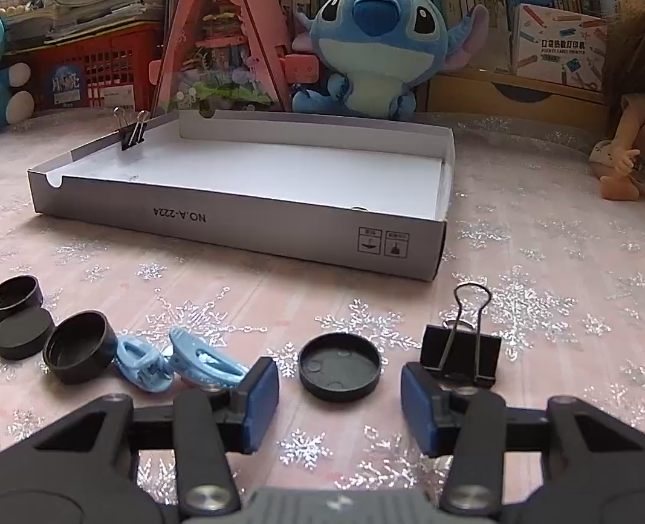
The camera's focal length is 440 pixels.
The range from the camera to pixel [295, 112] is 454 mm.
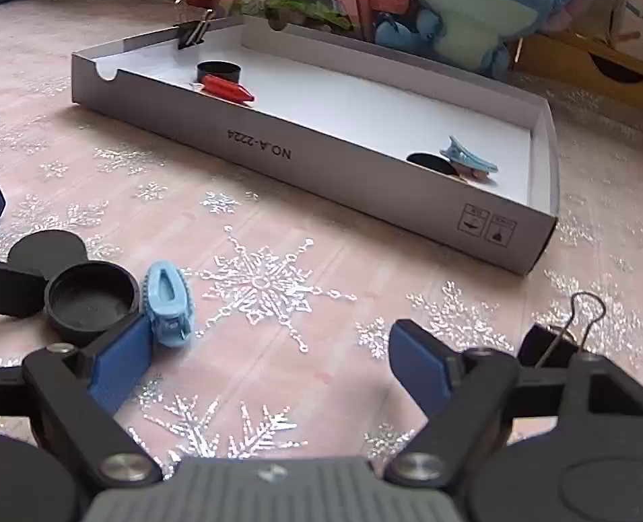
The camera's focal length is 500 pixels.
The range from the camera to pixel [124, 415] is 138 mm.
